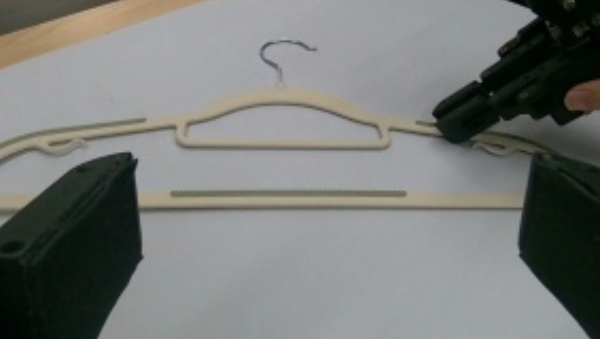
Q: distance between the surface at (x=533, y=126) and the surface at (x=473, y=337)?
approximately 20.3 centimeters
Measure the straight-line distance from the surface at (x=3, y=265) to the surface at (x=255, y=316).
approximately 18.5 centimeters
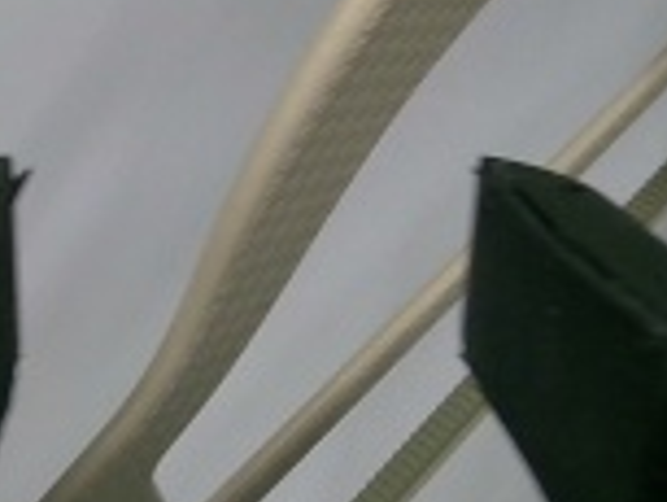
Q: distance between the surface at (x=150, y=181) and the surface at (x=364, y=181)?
approximately 6.3 centimeters
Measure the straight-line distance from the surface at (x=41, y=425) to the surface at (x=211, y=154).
approximately 9.5 centimeters
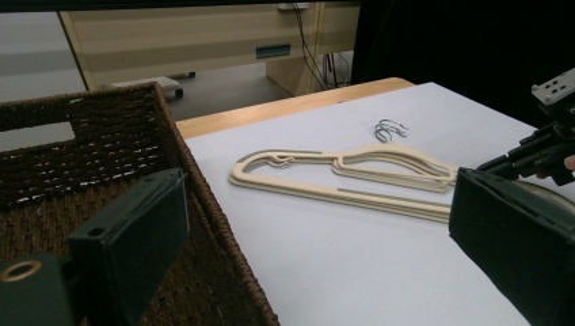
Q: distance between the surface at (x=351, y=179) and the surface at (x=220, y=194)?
approximately 17.6 centimeters
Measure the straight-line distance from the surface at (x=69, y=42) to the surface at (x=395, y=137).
approximately 129.1 centimeters
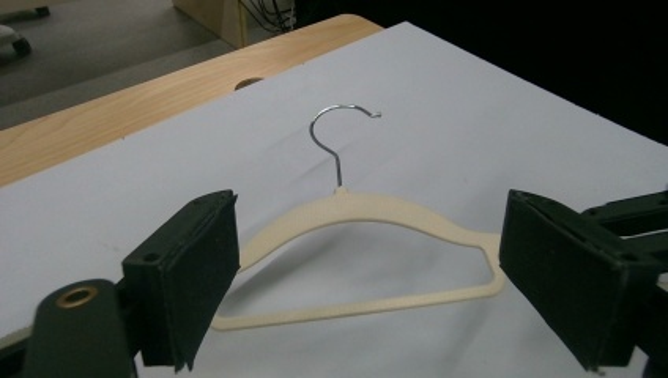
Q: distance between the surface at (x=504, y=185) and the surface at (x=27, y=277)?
approximately 34.3 centimeters
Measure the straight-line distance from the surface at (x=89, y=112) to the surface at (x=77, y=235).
approximately 16.2 centimeters
